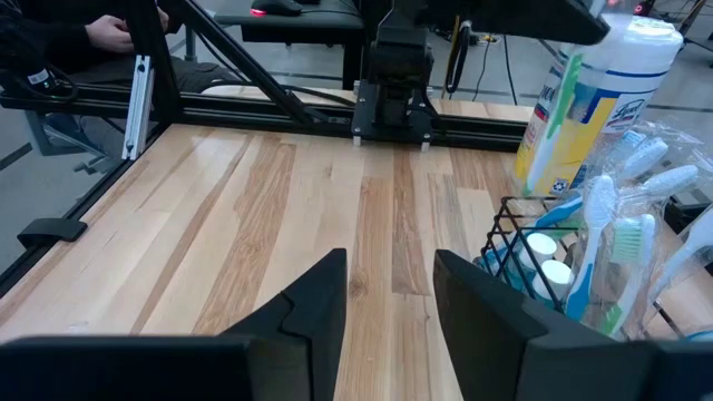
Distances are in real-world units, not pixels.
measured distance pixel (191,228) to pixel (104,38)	92 centimeters
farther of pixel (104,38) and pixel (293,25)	Pixel (104,38)
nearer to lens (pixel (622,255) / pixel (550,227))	Pixel (622,255)
